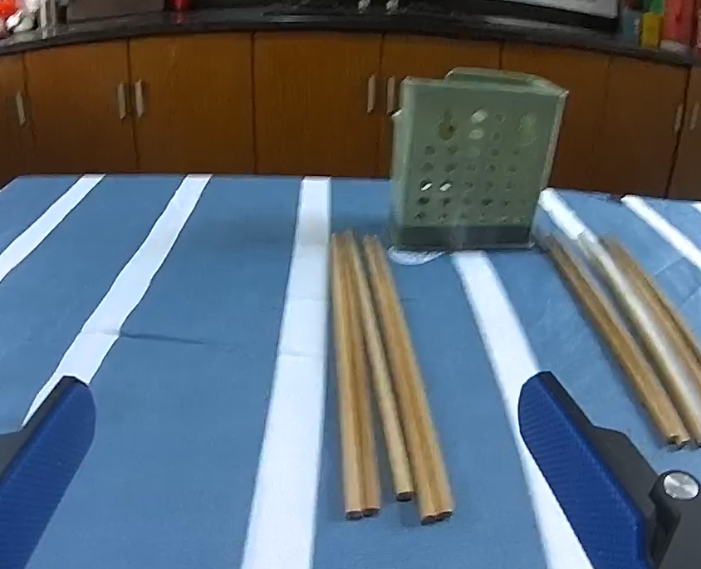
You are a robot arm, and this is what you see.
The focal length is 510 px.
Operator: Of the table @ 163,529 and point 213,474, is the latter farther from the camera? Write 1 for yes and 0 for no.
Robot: 1
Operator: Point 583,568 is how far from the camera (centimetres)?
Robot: Depth: 18.6cm.
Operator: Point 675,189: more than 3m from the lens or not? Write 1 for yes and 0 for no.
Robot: 0
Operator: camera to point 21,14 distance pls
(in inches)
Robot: That's 61.1in.
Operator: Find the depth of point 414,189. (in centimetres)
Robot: It's 40.1cm away.
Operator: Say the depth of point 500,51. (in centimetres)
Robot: 141.1cm or so.
